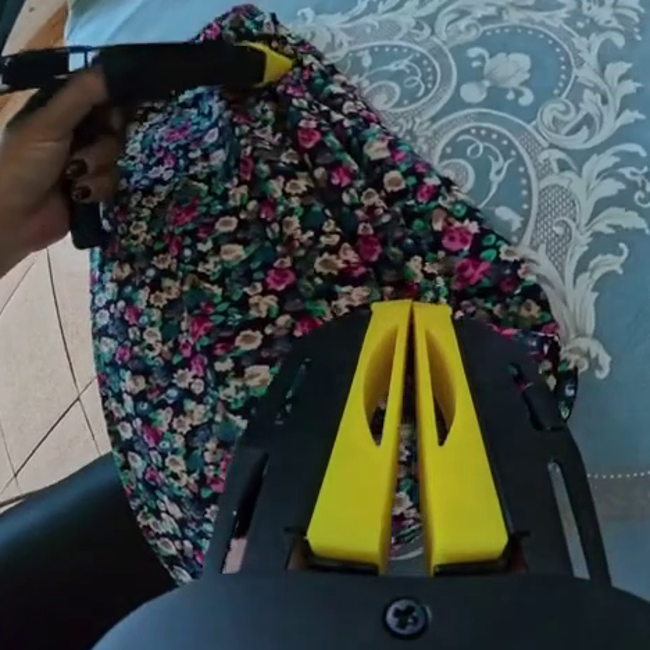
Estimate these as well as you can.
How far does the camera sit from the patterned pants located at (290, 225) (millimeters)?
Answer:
230 millimeters
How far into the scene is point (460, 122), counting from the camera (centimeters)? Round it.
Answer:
23 centimeters
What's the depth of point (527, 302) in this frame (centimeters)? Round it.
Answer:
18 centimeters
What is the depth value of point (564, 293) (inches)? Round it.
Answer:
8 inches
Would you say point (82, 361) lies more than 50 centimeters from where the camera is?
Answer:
Yes
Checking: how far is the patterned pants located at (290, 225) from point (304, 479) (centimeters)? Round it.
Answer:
18 centimeters
